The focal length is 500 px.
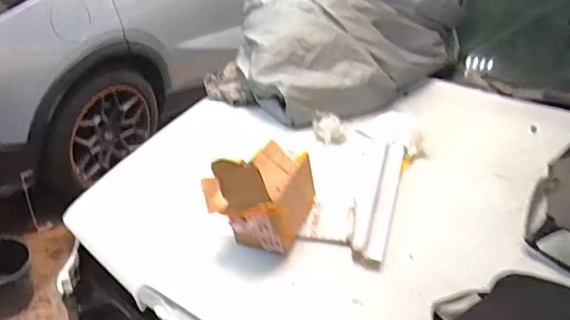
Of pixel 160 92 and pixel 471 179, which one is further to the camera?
pixel 160 92

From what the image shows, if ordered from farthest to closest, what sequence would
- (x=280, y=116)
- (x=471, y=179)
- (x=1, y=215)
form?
(x=1, y=215), (x=280, y=116), (x=471, y=179)

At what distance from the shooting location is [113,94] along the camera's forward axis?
2319 mm

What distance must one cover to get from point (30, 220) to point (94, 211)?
1248mm

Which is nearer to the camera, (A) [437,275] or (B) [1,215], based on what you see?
(A) [437,275]

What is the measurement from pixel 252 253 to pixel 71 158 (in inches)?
59.93

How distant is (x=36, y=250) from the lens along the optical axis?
2213mm

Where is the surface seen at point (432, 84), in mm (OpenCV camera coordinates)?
(447, -229, 1678)

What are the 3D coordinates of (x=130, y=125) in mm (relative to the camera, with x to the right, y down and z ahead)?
(-804, -176, 2497)

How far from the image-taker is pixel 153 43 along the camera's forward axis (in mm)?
2799

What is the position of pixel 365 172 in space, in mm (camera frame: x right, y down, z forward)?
(192, 36, 1294)

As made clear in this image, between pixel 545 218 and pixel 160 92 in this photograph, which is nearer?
pixel 545 218

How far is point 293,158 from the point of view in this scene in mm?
1100

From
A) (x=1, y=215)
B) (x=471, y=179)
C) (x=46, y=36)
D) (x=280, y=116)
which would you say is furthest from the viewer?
(x=1, y=215)

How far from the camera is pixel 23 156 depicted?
2091mm

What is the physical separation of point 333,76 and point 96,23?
3.898ft

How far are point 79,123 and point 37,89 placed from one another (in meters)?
0.285

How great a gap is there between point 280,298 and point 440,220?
397 mm

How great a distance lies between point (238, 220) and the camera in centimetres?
99.6

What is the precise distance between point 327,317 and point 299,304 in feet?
0.205

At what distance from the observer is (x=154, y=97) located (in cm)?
253.4

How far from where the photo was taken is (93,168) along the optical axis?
7.697 ft

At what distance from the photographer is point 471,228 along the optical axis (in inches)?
45.10
